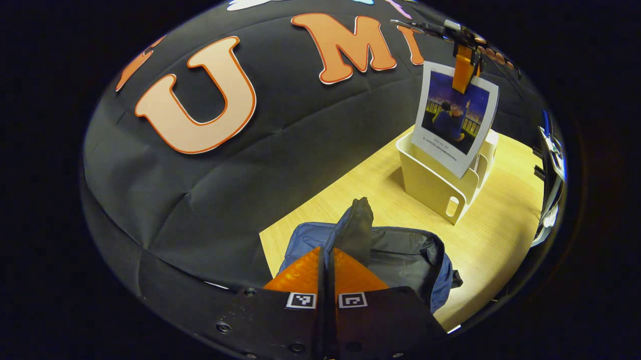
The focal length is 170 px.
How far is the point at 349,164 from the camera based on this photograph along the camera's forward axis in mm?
623

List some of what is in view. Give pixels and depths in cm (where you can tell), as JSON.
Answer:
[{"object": "bookshelf", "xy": [432, 186], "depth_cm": 33.1}, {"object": "black cloth wall", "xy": [199, 198], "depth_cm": 39.1}, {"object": "blue schoolbag", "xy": [397, 250]}, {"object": "table", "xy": [504, 235]}]

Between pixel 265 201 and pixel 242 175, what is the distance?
0.476 ft

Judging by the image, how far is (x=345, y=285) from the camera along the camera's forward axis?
77 mm

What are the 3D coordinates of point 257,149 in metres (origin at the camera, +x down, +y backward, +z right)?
(-0.095, -0.416, -0.172)

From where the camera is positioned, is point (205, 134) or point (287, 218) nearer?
point (205, 134)

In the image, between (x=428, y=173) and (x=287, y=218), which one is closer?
(x=428, y=173)

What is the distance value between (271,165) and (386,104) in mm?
484

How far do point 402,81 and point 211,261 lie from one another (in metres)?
1.07

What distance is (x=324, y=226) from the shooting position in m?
0.38

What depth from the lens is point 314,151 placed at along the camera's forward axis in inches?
19.85

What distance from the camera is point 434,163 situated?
391mm

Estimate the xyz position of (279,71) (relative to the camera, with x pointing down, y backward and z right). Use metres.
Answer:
(-0.297, -0.298, -0.098)

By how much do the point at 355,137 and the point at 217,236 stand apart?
2.062ft

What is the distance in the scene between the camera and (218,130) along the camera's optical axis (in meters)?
0.33

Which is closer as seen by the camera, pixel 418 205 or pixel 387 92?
pixel 418 205

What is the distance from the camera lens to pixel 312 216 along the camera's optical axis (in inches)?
22.13

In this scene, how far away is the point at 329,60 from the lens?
32.0 centimetres
